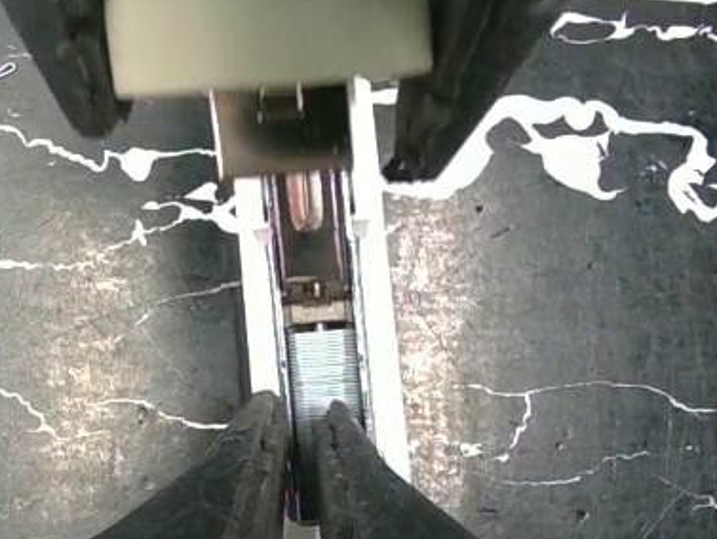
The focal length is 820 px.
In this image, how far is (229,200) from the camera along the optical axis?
0.176 metres

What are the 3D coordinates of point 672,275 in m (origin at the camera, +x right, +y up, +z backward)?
(0.071, -0.002, -0.191)

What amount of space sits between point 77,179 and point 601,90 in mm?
120

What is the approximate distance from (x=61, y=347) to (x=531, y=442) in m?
0.101

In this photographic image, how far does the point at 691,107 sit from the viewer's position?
19.9 centimetres

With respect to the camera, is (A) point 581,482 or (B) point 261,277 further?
(A) point 581,482

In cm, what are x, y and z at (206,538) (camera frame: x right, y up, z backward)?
(-1.6, -2.7, -8.2)

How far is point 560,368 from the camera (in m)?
0.182

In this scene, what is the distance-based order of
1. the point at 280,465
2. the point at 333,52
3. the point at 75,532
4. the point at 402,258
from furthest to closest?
the point at 402,258 > the point at 75,532 > the point at 280,465 > the point at 333,52

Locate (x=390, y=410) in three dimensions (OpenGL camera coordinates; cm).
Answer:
(0.6, -2.8, -16.4)

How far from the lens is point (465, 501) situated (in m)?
0.174

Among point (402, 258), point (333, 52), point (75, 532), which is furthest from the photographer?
point (402, 258)

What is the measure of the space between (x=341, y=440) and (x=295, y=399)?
0.030 meters

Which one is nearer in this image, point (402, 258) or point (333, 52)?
point (333, 52)

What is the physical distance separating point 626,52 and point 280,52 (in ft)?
0.498

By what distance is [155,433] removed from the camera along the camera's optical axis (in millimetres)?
165

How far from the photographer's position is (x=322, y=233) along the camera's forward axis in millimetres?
150

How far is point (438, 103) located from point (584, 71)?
125 millimetres

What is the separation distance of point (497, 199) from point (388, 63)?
4.74 inches

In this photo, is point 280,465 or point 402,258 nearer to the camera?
point 280,465

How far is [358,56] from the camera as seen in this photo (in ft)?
0.225

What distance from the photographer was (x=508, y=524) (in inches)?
6.86

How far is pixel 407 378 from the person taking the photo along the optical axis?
6.93 inches
